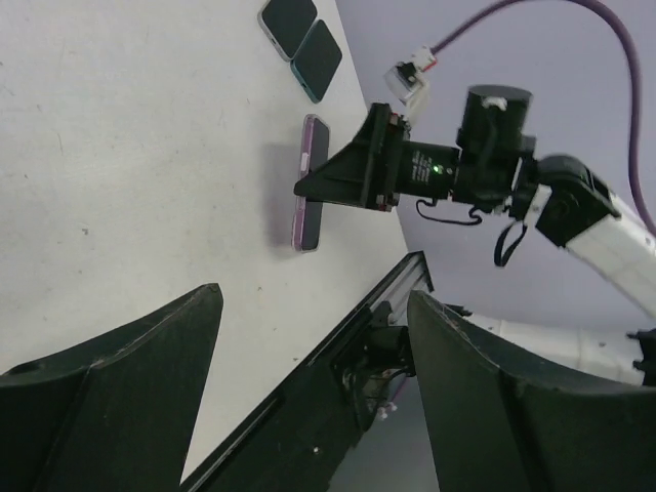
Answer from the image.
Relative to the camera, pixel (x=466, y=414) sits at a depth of 8.8 centimetres.
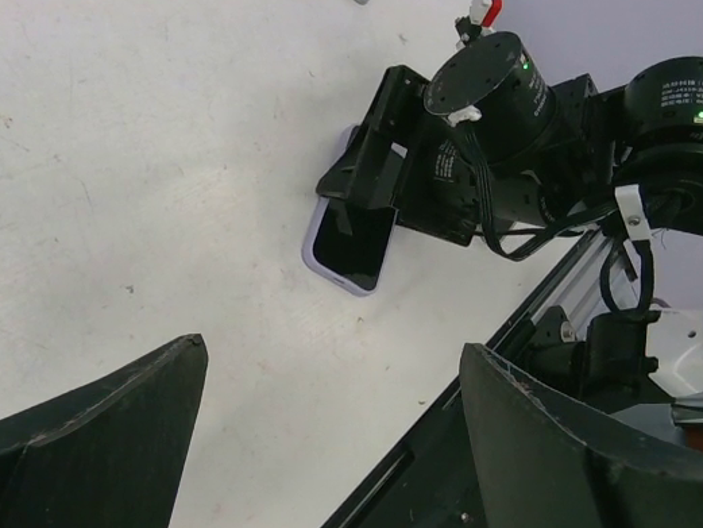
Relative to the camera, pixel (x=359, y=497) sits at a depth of 41.4 centimetres.
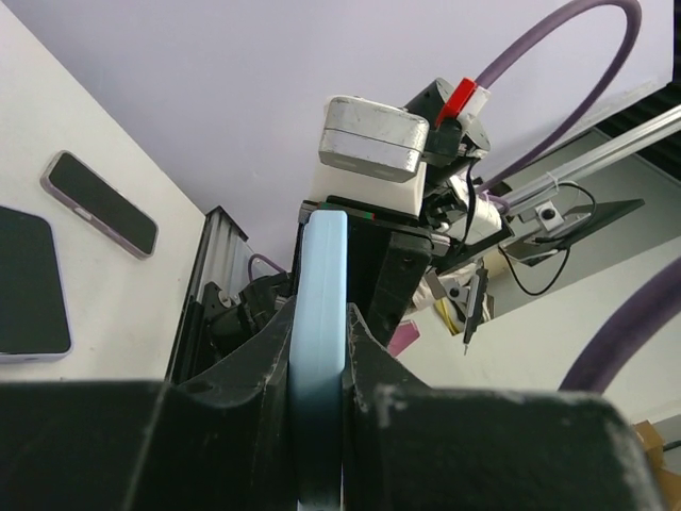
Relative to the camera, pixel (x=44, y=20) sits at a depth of 58.3 centimetres.
